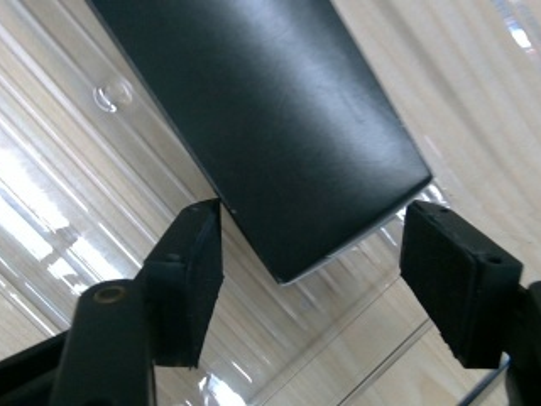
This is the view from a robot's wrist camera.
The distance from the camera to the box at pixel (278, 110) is 9.5 centimetres.
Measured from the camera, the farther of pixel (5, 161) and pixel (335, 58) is pixel (5, 161).
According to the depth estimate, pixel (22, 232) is 13.4 centimetres from the camera.
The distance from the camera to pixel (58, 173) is 13.5 centimetres.
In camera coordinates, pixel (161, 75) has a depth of 9.3 centimetres.
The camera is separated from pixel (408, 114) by 15.3 centimetres.
